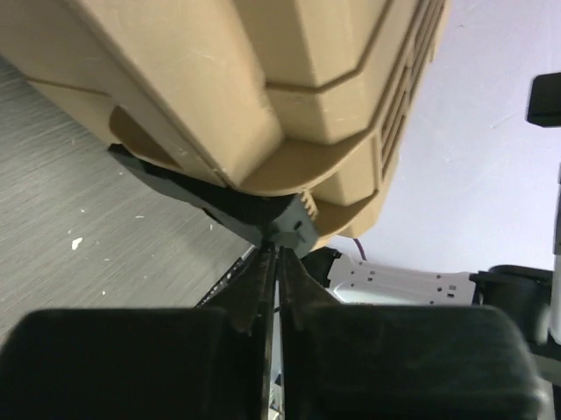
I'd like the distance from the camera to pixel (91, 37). 0.072 m
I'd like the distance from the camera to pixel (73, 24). 0.071 m
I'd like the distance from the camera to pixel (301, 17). 0.081 m
